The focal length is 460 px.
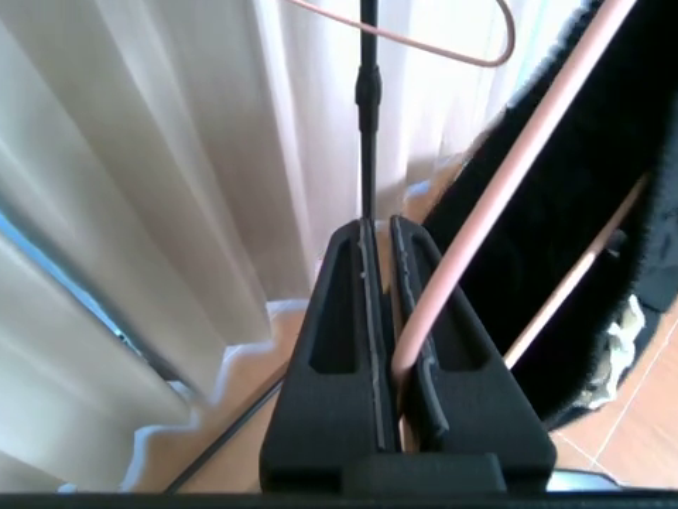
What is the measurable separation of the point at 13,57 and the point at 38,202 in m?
0.17

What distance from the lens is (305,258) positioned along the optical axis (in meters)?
1.14

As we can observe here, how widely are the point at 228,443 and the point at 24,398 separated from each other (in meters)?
0.49

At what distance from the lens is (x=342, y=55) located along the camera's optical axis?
2.869 ft

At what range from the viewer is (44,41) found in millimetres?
519

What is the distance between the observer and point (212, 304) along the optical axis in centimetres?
105.7

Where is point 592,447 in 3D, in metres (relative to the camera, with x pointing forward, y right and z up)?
(1.069, 0.599, -0.455)

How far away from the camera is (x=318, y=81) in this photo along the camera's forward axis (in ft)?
2.93

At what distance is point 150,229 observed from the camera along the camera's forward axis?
0.82 m

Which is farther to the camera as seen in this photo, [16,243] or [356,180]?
[356,180]

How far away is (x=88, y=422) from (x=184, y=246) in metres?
0.44

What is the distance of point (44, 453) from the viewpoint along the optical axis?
0.85m

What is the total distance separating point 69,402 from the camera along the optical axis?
2.949ft

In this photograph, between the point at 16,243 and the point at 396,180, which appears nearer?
the point at 16,243

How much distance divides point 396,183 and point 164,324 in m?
0.72

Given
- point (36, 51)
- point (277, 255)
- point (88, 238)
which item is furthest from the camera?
point (277, 255)

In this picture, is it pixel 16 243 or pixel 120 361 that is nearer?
pixel 16 243

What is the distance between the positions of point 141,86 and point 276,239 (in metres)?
0.51

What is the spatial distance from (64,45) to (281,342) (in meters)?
0.91

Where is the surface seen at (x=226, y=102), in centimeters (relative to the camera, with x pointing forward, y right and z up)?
(74.3, -18.0, 24.4)

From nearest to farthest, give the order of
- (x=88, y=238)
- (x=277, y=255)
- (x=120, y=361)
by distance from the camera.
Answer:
(x=88, y=238)
(x=120, y=361)
(x=277, y=255)

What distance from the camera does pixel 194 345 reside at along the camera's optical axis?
3.430 ft

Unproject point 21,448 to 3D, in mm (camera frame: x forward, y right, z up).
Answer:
(795, -546, -335)
